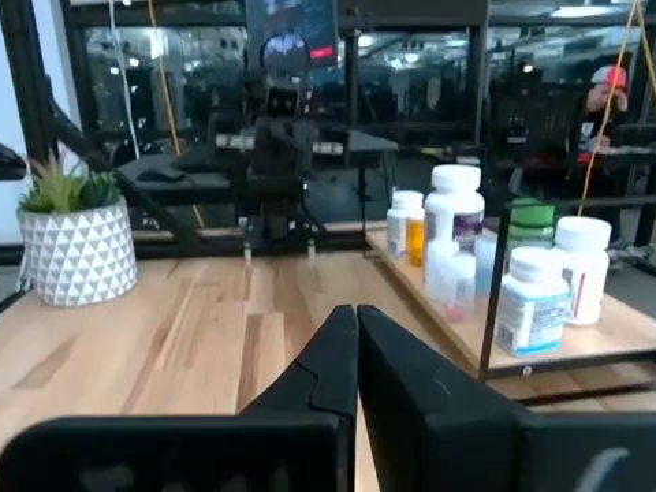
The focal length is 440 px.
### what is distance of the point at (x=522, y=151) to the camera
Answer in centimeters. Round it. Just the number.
237

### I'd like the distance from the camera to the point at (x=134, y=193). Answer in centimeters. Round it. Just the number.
71

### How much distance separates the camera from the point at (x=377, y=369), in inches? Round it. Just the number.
3

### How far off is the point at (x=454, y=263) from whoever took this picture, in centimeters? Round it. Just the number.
43

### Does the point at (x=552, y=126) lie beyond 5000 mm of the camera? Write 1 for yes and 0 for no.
0

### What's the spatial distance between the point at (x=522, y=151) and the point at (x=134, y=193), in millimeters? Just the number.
2186

